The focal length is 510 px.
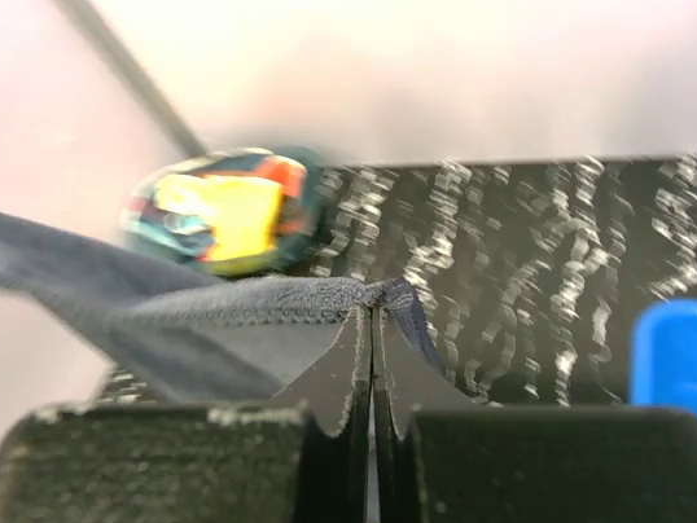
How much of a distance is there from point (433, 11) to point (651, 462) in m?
0.71

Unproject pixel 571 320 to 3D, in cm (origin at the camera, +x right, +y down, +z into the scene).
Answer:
(28.2, 7.4, 62.4)

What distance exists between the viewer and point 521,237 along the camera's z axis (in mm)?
726

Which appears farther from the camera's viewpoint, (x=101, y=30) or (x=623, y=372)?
(x=101, y=30)

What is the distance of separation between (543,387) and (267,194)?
1.663 feet

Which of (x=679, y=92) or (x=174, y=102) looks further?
(x=174, y=102)

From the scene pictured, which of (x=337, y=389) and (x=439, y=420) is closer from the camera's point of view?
(x=439, y=420)

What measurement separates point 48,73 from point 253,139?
13.51 inches

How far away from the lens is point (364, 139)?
0.89 metres

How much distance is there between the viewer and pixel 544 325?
2.081ft

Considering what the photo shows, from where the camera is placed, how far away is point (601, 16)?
0.58 metres

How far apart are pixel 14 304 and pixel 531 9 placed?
838mm

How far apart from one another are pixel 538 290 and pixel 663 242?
0.17m

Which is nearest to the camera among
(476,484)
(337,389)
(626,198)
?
(476,484)

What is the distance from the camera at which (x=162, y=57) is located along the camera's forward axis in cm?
88.1

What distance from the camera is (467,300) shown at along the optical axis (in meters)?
0.70

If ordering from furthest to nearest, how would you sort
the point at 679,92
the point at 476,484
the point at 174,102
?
the point at 174,102, the point at 679,92, the point at 476,484

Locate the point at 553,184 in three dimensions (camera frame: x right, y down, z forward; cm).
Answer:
(31.6, -11.8, 76.0)

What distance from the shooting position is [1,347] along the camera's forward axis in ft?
2.54

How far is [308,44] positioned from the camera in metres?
0.76

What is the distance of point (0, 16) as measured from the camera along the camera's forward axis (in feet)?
2.43

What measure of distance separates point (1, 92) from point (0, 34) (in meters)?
0.08

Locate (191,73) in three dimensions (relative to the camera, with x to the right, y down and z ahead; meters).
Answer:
(-0.273, -0.328, 0.890)
